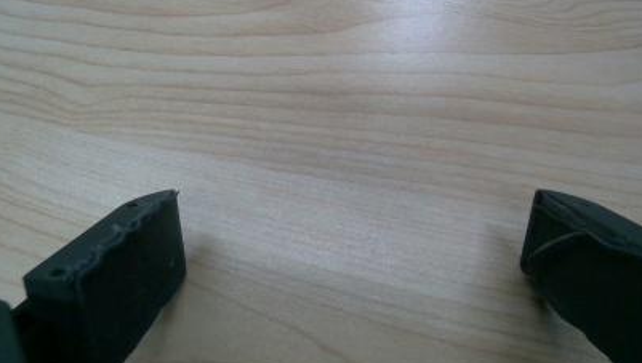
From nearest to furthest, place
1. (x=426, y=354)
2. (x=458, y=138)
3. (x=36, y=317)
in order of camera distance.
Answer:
(x=36, y=317)
(x=426, y=354)
(x=458, y=138)

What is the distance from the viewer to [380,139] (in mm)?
135

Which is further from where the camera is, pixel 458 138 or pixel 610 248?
pixel 458 138

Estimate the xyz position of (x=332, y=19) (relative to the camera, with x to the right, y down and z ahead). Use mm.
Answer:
(5, -75, 161)

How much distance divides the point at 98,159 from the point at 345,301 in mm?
110

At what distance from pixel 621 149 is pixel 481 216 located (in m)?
0.062

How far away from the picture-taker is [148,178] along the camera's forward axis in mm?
133

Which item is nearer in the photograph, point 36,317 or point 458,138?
point 36,317

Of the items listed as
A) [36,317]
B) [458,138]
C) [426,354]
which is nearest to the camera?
[36,317]

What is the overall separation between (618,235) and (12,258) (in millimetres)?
177

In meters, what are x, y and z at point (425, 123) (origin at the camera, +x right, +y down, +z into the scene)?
(0.041, -0.023, 0.136)

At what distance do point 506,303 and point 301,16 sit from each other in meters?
0.145

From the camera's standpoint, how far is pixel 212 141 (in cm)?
13.8

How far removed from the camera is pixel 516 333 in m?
0.107

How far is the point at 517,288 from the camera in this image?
112 millimetres

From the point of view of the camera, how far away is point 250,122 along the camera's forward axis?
0.461ft

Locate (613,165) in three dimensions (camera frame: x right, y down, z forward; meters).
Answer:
(0.108, -0.006, 0.126)

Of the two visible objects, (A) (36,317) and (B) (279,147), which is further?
(B) (279,147)

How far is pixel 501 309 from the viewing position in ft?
0.361

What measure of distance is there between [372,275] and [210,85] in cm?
10.2

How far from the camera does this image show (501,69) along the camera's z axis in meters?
0.145

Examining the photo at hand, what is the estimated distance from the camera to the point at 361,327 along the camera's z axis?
110mm

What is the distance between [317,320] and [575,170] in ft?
0.352
